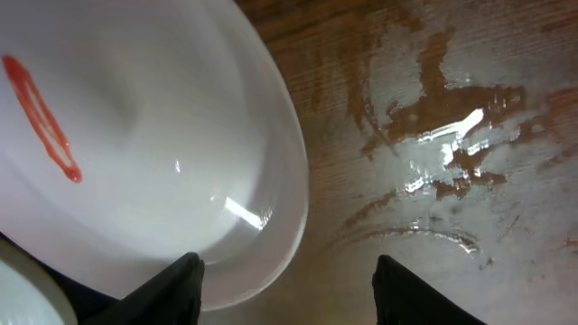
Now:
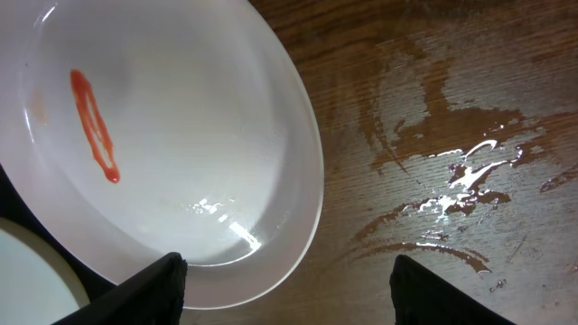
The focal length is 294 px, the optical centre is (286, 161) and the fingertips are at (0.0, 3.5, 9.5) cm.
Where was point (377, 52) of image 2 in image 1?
[368, 25]
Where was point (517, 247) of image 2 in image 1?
[510, 227]
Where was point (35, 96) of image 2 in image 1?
out of view
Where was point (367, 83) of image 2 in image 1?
[356, 61]
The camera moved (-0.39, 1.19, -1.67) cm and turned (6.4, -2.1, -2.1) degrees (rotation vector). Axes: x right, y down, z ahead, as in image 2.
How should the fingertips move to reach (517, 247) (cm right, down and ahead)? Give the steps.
Same point in image 1: (510, 227)
Lens distortion: small
Without the rotation = (510, 227) rotated by (-6.4, 2.1, 2.1) degrees = (532, 274)
Parallax in y = 274 - 247 = 27 px
Pixels from centre = 274 - 161 = 113 px
Depth = (focal length * move down - pixels from centre * move ahead) / parallax = (294 * 1.19 - 113 * (-1.67)) / 27 = (349.86 - (-188.71)) / 27 = 538.57 / 27 = 19.9 cm
Right of the camera ~ 15.9 cm
Down from the camera ~ 5.9 cm
From the fingertips = (right, down, depth) - fingertips = (15.9, 5.9, 19.9) - (0.0, 3.5, 9.5) = (15.9, 2.4, 10.4) cm
Between the fingers? no
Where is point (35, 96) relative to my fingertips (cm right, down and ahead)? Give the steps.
Same point in image 1: out of view, so can't triangulate
Estimated depth ~ 16.4 cm
Right of the camera ~ -14.2 cm
Down from the camera ~ -3.7 cm
From the fingertips = (right, down, depth) - fingertips = (-14.2, -3.7, 16.4) - (0.0, 3.5, 9.5) = (-14.2, -7.2, 6.9) cm
Between the fingers? no
